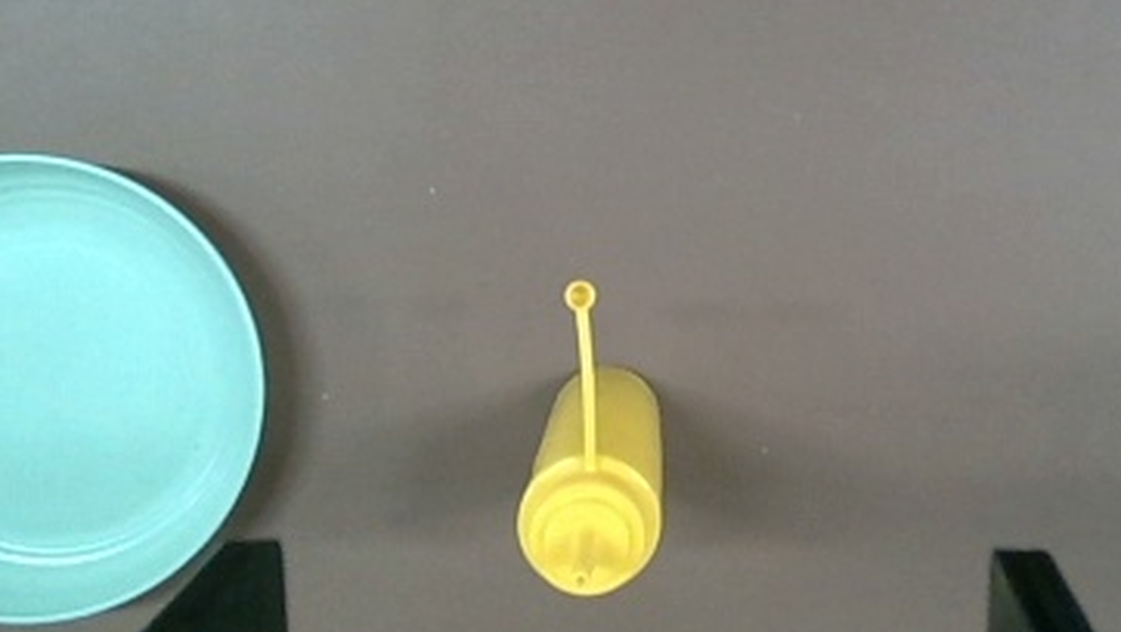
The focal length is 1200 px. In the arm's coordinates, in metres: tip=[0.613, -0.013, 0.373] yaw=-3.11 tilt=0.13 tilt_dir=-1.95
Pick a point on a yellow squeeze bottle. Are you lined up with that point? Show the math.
Yellow squeeze bottle: pixel (589, 512)
Going straight down, the gripper lands at: (652, 275)
Gap right in the image ~ -0.022 m
Gap up in the image ~ -0.061 m
Image right, in the arm's axes = (cos(yaw), sin(yaw)) = (cos(-3.11), sin(-3.11)) = (-1.000, -0.032)
Image up, in the arm's axes = (-sin(yaw), cos(yaw)) = (0.032, -1.000)
Move = gap right * image right + gap up * image up = -0.022 * (-1.000, -0.032) + (-0.061) * (0.032, -1.000) = (0.020, 0.062) m
Goal = tip + move = (0.613, -0.013) + (0.020, 0.062) = (0.633, 0.049) m
Distance to move = sqrt(0.020**2 + 0.062**2) = 0.065 m
Lined up (within 0.02 m)? 0.065 >= 0.02, so no
